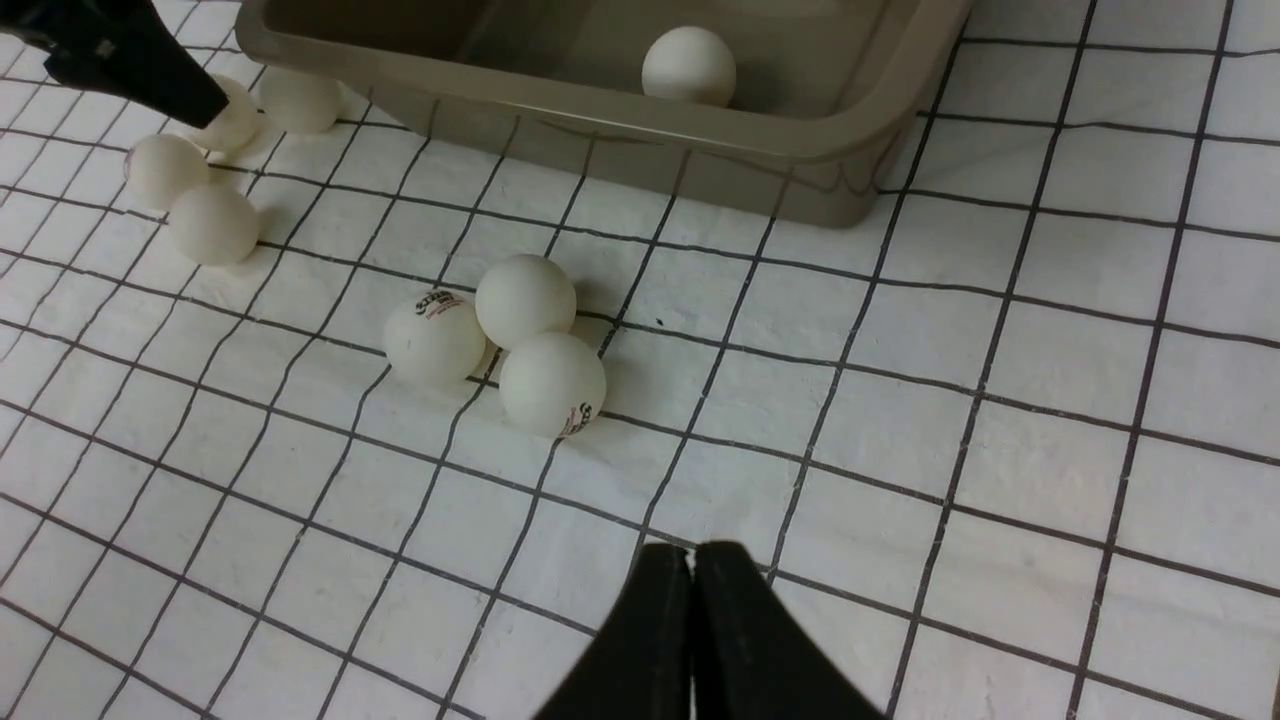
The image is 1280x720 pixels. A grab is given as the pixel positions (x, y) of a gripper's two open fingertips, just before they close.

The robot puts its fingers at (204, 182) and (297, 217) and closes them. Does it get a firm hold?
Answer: No

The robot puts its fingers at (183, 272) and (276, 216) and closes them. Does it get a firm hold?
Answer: Yes

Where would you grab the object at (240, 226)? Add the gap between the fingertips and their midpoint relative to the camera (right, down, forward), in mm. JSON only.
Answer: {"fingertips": [[174, 263], [284, 211]], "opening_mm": 64, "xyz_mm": [-215, -69, 455]}

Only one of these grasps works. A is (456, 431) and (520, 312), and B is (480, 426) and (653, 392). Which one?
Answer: B

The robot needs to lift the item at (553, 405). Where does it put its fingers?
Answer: [[505, 453], [624, 345]]

